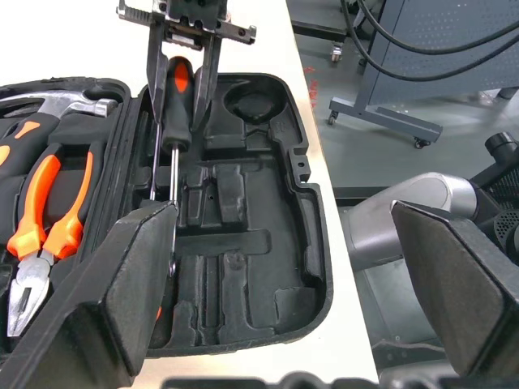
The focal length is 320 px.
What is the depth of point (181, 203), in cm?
23.6
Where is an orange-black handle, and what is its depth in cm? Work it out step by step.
Position in the image: (179, 93)
Edges: (164, 104), (193, 106)
Size in pixels = sqrt((193 - 164)^2 + (106 - 104)^2) = 29 px
True size ≈ 2.2 cm
Distance from the camera = focal length * true size / size in pixels = 320 * 2.2 / 29 = 24.3 cm
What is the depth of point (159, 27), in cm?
21.9
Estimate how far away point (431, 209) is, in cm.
8.7
